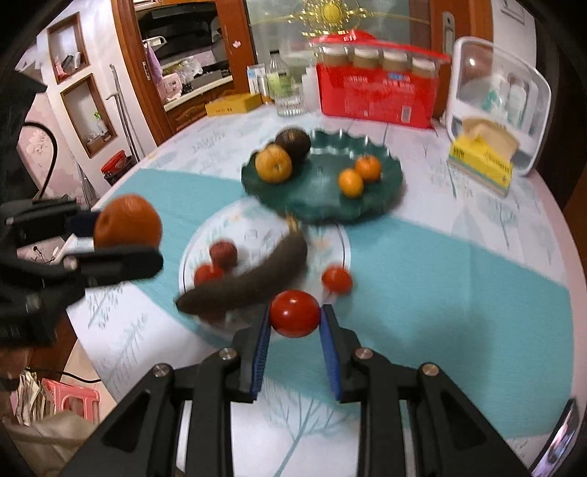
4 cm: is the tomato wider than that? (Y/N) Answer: N
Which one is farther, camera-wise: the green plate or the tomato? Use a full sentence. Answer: Measured from the camera, the farther of the green plate and the tomato is the green plate.
